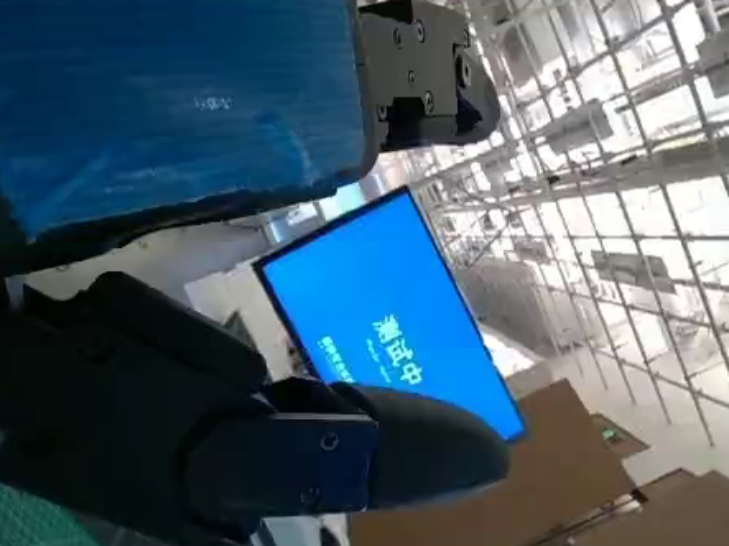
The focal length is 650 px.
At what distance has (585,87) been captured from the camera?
13.500 ft

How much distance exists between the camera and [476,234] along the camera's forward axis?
5.816 m

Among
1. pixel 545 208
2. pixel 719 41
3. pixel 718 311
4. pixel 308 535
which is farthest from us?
pixel 545 208

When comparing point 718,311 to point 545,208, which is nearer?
point 718,311

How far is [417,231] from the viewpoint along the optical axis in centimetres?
128.1

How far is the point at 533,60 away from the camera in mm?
4546

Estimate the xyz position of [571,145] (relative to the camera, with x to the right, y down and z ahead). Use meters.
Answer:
(1.407, -0.863, 4.381)

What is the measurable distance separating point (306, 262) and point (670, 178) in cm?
287.3

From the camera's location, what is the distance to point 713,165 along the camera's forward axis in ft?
10.183

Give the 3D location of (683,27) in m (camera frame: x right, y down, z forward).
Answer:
(1.536, -1.183, 3.100)

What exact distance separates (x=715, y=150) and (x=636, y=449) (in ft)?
6.889

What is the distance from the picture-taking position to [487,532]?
3.580m

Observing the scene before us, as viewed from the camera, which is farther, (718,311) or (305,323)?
(718,311)

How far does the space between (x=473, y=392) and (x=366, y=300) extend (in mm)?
281

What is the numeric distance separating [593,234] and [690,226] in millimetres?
972

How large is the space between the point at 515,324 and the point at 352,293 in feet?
15.579

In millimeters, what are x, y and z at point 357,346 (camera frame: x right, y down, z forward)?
(-13, 145, 1272)

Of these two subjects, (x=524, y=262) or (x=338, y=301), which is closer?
(x=338, y=301)

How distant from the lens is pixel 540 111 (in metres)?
4.785

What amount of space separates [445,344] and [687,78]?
256.6 centimetres

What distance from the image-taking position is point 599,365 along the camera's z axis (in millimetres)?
5234

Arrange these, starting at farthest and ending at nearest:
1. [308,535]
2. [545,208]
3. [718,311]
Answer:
[545,208]
[718,311]
[308,535]

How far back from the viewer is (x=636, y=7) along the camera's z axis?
3383 millimetres
